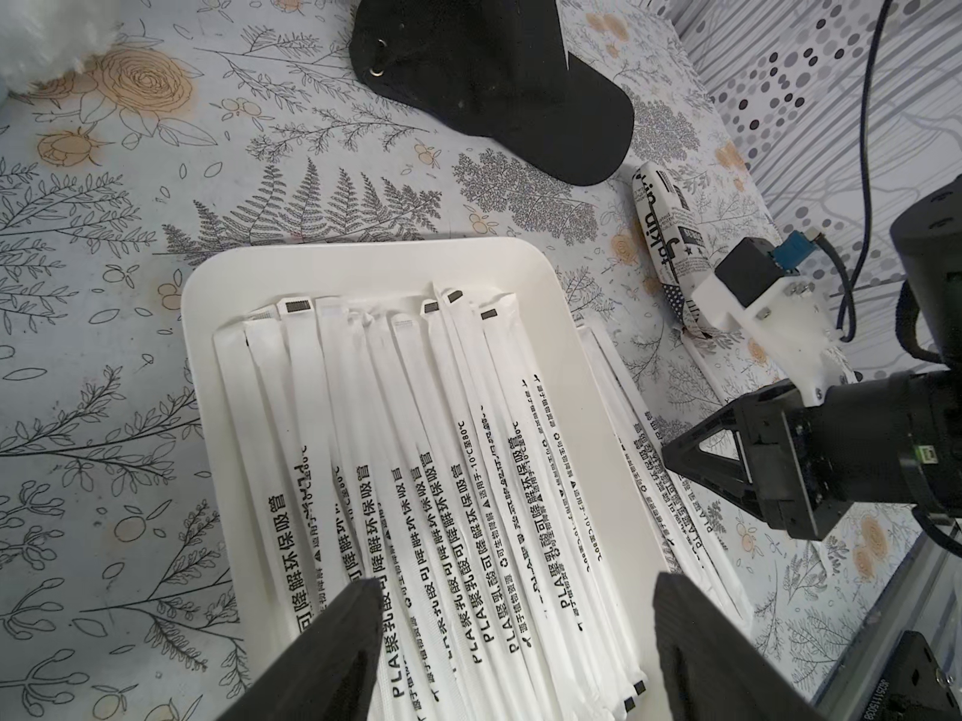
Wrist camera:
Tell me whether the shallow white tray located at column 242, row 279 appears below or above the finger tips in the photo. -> above
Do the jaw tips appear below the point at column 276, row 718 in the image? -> no
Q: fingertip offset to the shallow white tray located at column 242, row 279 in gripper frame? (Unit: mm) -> left: 119, up: 38, forward: 113
